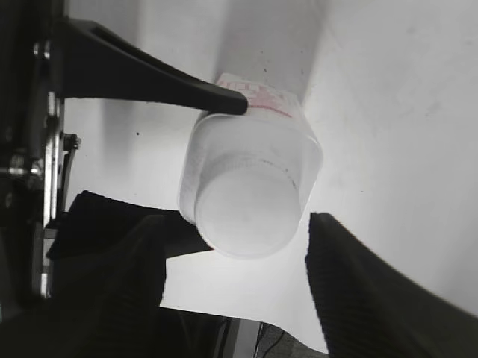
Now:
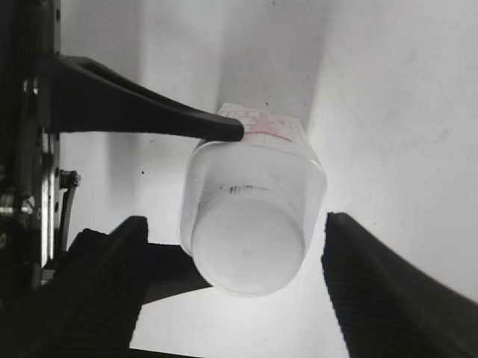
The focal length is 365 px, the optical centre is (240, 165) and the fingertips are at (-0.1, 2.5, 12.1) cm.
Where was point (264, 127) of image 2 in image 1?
[265, 101]
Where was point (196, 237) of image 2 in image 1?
[201, 206]
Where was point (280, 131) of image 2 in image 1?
[280, 106]
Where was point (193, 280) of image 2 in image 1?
[195, 244]
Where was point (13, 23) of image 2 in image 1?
out of view
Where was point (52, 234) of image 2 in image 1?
[55, 195]
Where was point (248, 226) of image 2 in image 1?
[249, 197]
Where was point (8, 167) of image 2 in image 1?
[15, 129]
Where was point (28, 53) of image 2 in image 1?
[37, 12]
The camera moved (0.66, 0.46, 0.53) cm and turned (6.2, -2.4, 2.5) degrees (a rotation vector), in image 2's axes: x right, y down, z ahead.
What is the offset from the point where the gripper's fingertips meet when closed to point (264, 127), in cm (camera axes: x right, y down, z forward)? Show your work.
In image 1: (265, 101)
Lens distortion: small
Corrected for the turn = (265, 101) rotated by (-6.2, 2.4, -2.5) degrees = (278, 140)
Shift in x = 278 − 264 = 14 px
Pixels from centre = 278 − 240 = 38 px
Depth = (focal length × move right − pixels from centre × move ahead) ÷ shift = (365 × 0.66 − 38 × 0.53) ÷ 14 = (240.9 − 20.14) ÷ 14 = 220.76 ÷ 14 = 15.8 cm
Right of the camera = (x − centre x) × depth ÷ focal length = (264 − 240) × 15.8 ÷ 365 = 1.0 cm
Down from the camera = (y − centre y) × depth ÷ focal length = (127 − 165) × 15.8 ÷ 365 = -1.6 cm
Offset = (right, down, depth) − fingertips = (1.0, -1.6, 15.8) − (-0.1, 2.5, 12.1) = (1.1, -4.1, 3.7) cm
Between the fingers? no
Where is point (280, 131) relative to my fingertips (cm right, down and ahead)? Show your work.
In image 1: (280, 106)
Lens distortion: small
Corrected for the turn = (280, 106) rotated by (-6.2, 2.4, -2.5) degrees = (293, 144)
Shift in x = 293 − 280 = 13 px
Pixels from centre = 293 − 240 = 53 px
Depth = (focal length × move right − pixels from centre × move ahead) ÷ shift = (365 × 0.66 − 53 × 0.53) ÷ 13 = (240.9 − 28.09) ÷ 13 = 212.81 ÷ 13 = 16.4 cm
Right of the camera = (x − centre x) × depth ÷ focal length = (280 − 240) × 16.4 ÷ 365 = 1.8 cm
Down from the camera = (y − centre y) × depth ÷ focal length = (131 − 165) × 16.4 ÷ 365 = -1.5 cm
Offset = (right, down, depth) − fingertips = (1.8, -1.5, 16.4) − (-0.1, 2.5, 12.1) = (1.9, -4.0, 4.3) cm
Between the fingers? no
